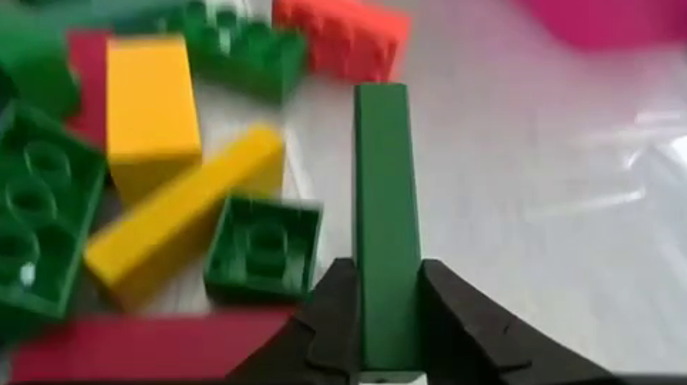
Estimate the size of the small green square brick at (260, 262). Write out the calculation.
True span: about 3.4 cm
Endpoints: (253, 303), (271, 201)
Span in the image = sqrt((271 - 253)^2 + (303 - 201)^2) = 104 px
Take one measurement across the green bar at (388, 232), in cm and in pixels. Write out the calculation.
True span: about 1.4 cm
Endpoints: (356, 232), (417, 232)
Span in the image = 417 - 356 = 61 px
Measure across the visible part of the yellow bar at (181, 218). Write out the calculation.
True span: about 7.5 cm
Endpoints: (102, 282), (280, 140)
Span in the image = sqrt((280 - 102)^2 + (282 - 140)^2) = 228 px
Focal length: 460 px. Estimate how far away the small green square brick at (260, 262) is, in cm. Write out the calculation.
Depth = focal length * true span / span in the image = 460 * 3.4 / 104 = 15.0 cm
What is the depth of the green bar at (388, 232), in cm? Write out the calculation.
Depth = focal length * true span / span in the image = 460 * 1.4 / 61 = 10.6 cm
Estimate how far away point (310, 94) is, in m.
0.22
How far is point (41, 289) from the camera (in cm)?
11.8
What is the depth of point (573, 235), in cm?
19.5
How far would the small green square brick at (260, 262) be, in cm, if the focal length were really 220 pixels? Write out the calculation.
Depth = focal length * true span / span in the image = 220 * 3.4 / 104 = 7.2 cm
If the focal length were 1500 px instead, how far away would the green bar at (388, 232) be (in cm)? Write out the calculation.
Depth = focal length * true span / span in the image = 1500 * 1.4 / 61 = 34.4 cm
